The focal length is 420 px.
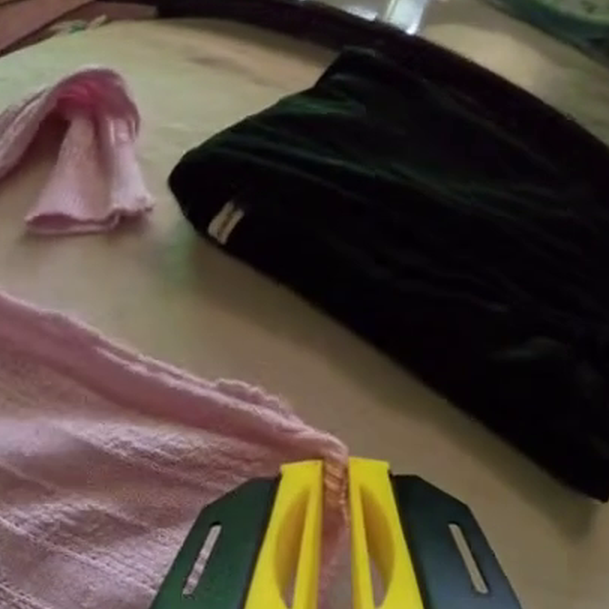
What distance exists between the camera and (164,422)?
17.5cm

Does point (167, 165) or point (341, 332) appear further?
point (167, 165)

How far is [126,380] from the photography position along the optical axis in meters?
0.18

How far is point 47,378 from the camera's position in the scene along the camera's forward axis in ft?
0.61

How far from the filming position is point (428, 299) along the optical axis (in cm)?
20.9

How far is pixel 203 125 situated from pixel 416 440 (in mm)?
272

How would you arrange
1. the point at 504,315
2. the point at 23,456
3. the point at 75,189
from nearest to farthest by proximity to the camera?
1. the point at 23,456
2. the point at 504,315
3. the point at 75,189

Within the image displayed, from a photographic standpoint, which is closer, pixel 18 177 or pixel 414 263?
pixel 414 263

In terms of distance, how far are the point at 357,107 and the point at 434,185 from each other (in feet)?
0.26

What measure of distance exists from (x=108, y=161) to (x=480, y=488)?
303mm

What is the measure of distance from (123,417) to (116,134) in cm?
20.7

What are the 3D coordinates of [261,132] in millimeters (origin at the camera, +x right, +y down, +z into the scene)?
(-25, -100, 244)

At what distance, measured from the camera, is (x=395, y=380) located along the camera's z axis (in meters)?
0.21

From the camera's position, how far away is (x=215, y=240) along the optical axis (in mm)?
248

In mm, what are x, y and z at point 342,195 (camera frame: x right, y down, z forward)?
(19, -58, 228)

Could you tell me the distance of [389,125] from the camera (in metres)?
0.27

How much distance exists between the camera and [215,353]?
0.693 ft

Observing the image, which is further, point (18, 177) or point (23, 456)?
point (18, 177)

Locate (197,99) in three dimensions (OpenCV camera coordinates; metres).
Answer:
(-0.086, -0.173, 0.338)

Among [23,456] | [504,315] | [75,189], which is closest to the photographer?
[23,456]

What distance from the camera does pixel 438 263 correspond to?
0.22 m

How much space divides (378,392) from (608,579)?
0.579 feet

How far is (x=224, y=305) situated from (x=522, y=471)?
0.18 m
